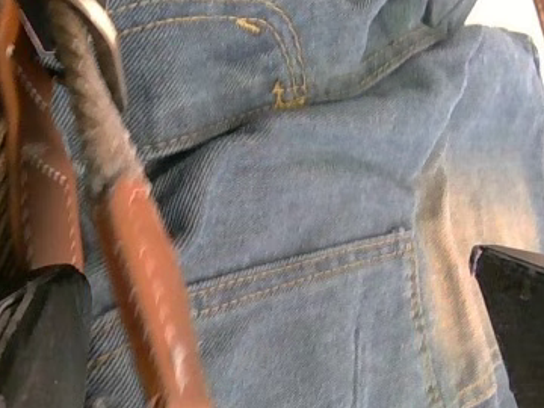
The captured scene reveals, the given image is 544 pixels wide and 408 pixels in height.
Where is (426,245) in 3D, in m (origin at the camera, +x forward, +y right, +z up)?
(0.299, 0.075, -0.021)

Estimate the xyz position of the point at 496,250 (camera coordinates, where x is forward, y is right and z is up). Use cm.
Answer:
(9.9, 3.6, -0.8)

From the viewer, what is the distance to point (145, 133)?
0.569ft

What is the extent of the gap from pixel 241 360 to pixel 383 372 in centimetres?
8.8

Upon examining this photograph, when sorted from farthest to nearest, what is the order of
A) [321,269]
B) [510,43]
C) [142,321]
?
1. [510,43]
2. [321,269]
3. [142,321]

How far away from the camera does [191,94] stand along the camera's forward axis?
0.620 ft

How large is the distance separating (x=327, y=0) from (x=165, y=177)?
0.341 feet

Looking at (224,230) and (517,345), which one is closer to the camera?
(517,345)

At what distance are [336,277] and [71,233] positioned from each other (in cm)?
15.2

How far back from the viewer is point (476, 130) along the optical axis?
0.350m

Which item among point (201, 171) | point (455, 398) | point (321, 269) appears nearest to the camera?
point (201, 171)

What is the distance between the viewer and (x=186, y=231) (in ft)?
0.583

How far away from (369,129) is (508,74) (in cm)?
18.4

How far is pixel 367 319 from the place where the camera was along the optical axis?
0.831 ft

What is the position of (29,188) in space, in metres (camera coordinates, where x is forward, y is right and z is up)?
(0.095, -0.040, 0.003)

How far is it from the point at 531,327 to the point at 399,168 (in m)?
0.188

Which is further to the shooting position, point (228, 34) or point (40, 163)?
point (228, 34)

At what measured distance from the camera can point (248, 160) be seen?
0.646 ft

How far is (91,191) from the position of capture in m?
0.090

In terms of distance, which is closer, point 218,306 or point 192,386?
point 192,386

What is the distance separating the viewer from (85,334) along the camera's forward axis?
0.091 m

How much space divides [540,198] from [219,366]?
12.81 inches

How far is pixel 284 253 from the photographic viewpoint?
0.217m
